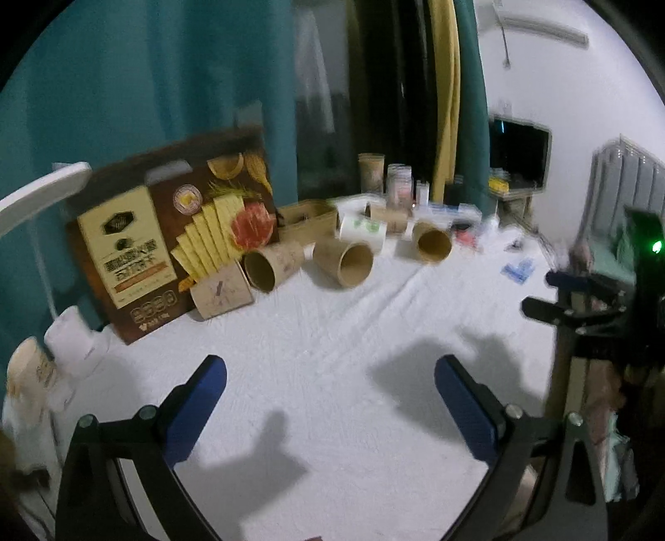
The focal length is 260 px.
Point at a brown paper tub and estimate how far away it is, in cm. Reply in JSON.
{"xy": [432, 243], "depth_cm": 44.9}
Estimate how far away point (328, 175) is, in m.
1.333
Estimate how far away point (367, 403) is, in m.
0.236
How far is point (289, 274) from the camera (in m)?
0.411
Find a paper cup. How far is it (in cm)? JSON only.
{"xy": [328, 254], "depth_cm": 39.2}
